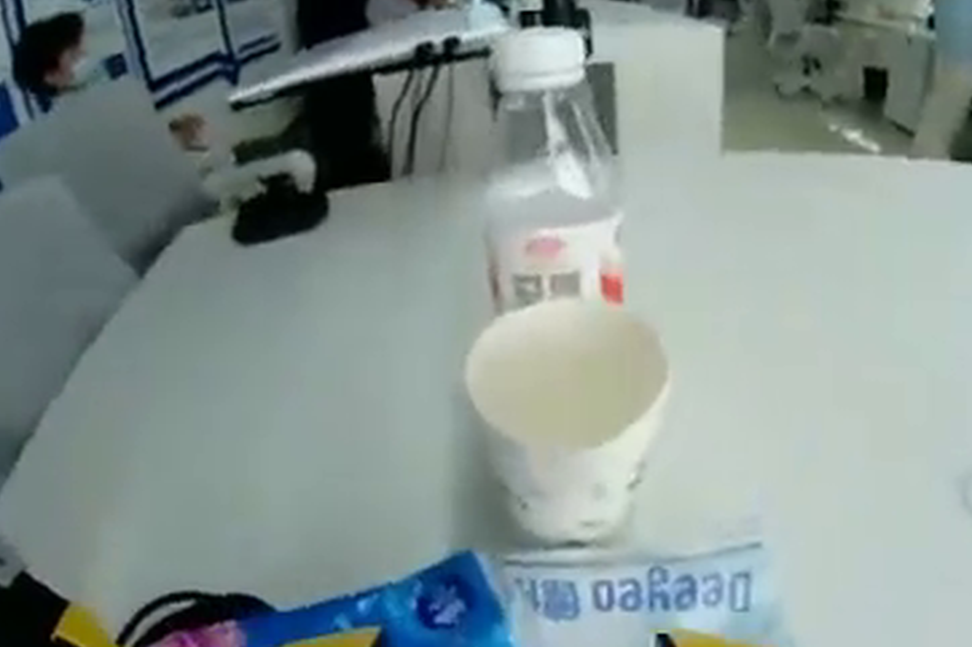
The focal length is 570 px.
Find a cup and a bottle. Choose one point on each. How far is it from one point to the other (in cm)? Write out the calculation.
Cup: pixel (565, 371), depth ≈ 18.7 cm
Bottle: pixel (551, 208), depth ≈ 19.1 cm
Difference in the image plane ≈ 5.7 cm
Depth difference = 19.1 - 18.7 = 0.4 cm
Total distance = sqrt(difference in the image plane^2 + depth difference^2) = sqrt(5.7^2 + 0.4^2) = 5.7 cm
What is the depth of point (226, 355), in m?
0.352
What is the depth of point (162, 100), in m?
2.149
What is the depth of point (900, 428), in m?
0.245
